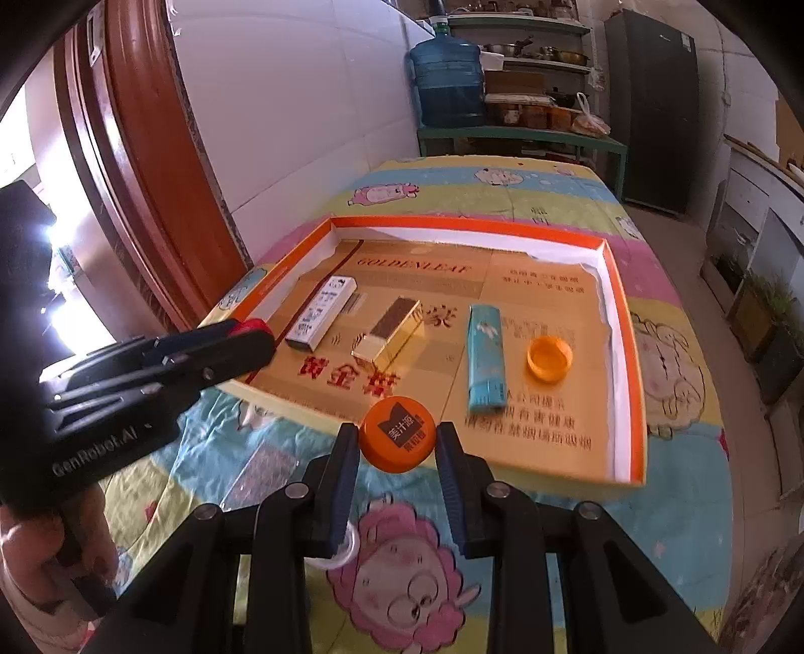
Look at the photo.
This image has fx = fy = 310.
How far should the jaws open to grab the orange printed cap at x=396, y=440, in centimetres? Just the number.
3.0
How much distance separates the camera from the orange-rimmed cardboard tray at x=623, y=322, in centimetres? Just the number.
16.9
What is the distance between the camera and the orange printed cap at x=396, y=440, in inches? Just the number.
4.3
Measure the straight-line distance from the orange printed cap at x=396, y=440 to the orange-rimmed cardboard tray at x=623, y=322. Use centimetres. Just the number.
17.3
